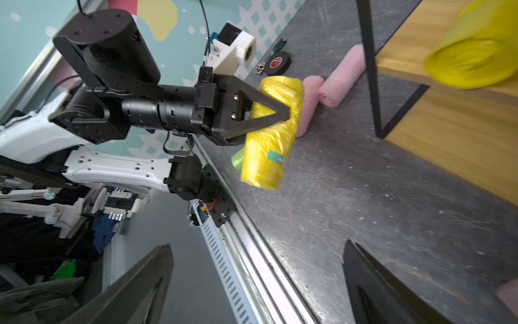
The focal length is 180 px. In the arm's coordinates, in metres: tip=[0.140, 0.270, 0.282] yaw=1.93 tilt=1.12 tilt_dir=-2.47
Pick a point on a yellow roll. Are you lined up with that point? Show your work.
Yellow roll: pixel (457, 60)
Spot straight below the gripper: (347, 275)
Error right in the picture: about 0.150 m
Error up in the picture: about 0.132 m
Picture right, in the arm's axes = (cos(yaw), sin(yaw)) = (cos(1.93), sin(1.93)) = (-0.352, 0.936)
Picture up, in the arm's axes = (-sin(yaw), cos(yaw)) = (-0.936, -0.352)
Move = error right * picture right + error up * picture up = 0.150 * (-0.352, 0.936) + 0.132 * (-0.936, -0.352) = (-0.176, 0.094) m
New position = tip + move = (0.140, 0.270) + (-0.176, 0.094) = (-0.036, 0.364) m
Length of the move = sqrt((-0.176)^2 + 0.094^2) = 0.200 m
Lined up (within 0.02 m)? 0.200 >= 0.02, so no
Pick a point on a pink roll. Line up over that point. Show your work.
Pink roll: pixel (338, 83)
Spot straight below the gripper: (347, 275)
Error right in the picture: about 0.073 m (as if seen from straight overhead; perspective puts the point's pixel left of the landing spot)
Error up in the picture: about 0.329 m
Picture right, in the arm's axes = (cos(yaw), sin(yaw)) = (cos(1.93), sin(1.93)) = (-0.352, 0.936)
Picture up, in the arm's axes = (-sin(yaw), cos(yaw)) = (-0.936, -0.352)
Move = error right * picture right + error up * picture up = 0.073 * (-0.352, 0.936) + 0.329 * (-0.936, -0.352) = (-0.334, -0.047) m
New position = tip + move = (0.140, 0.270) + (-0.334, -0.047) = (-0.194, 0.223) m
Length of the move = sqrt((-0.334)^2 + (-0.047)^2) = 0.337 m
Already lined up (within 0.02 m)? 0.337 >= 0.02, so no
